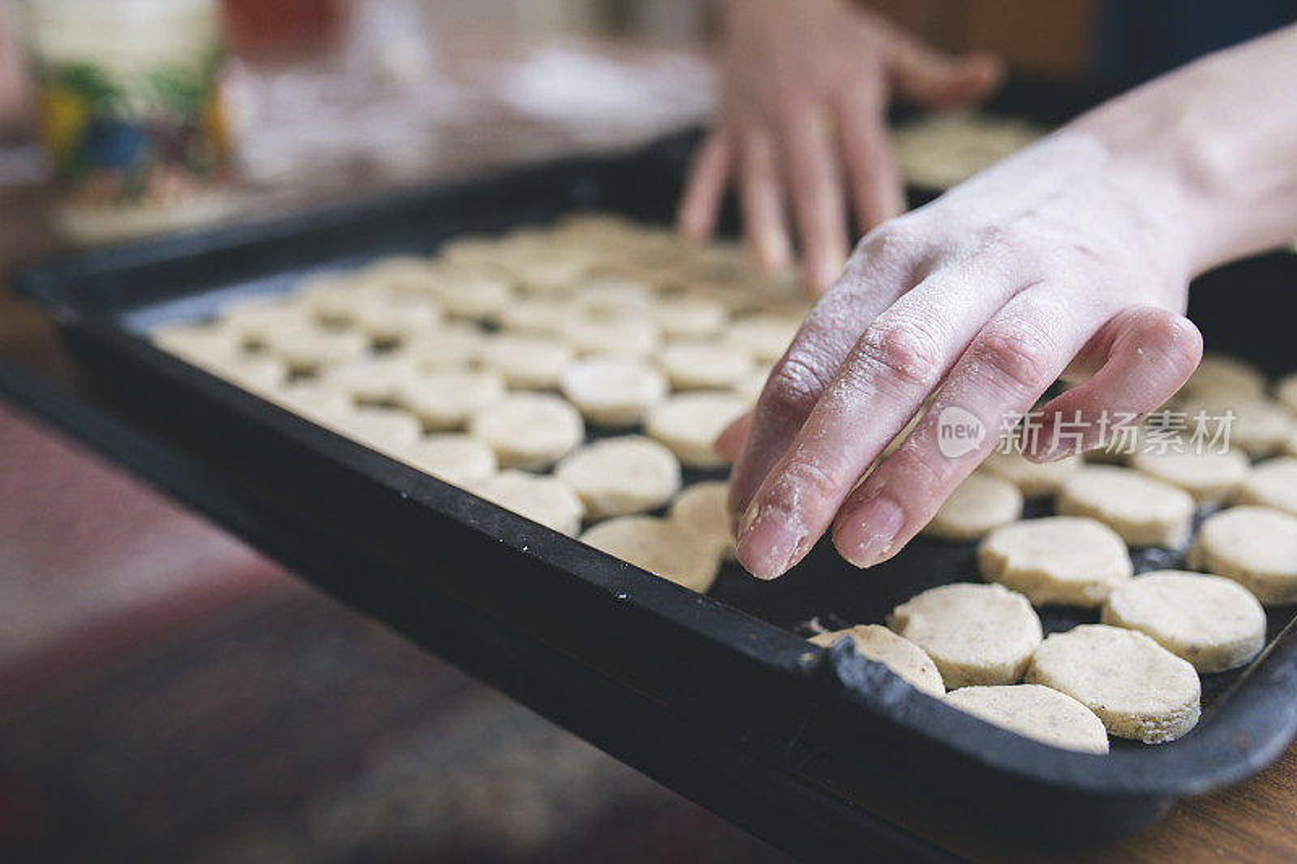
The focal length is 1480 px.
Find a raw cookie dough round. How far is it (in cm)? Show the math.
Pixel: (1035, 715)
Edge pixels: (945, 694), (1106, 735)
Size in the image = sqrt((1106 - 945)^2 + (735 - 694)^2) = 166 px
Actual size: about 3.8 cm
Distance from the camera = focal length * actual size / size in the image = 1480 * 3.8 / 166 = 33.9 cm
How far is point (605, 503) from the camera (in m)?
0.454
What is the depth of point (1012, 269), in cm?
36.7
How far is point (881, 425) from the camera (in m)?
0.339
